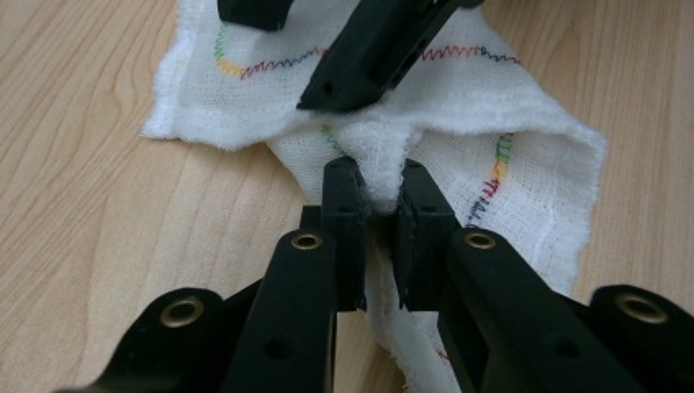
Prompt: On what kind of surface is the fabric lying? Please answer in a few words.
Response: On a light wood-grain surface

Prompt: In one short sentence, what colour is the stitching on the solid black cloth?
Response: The cloth is white rather than black, and its stitching is multicoloured.

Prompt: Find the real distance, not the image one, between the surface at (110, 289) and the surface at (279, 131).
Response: 2.9 in.

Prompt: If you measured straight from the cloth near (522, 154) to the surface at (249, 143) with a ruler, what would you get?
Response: 3.3 in.

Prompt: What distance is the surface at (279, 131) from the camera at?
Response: 4.1 in.

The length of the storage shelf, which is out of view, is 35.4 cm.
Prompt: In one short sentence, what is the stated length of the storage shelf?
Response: The stated length of the storage shelf is 35.4 cm.

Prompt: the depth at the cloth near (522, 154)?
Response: 4.2 in.

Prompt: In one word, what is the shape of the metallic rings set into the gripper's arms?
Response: Round

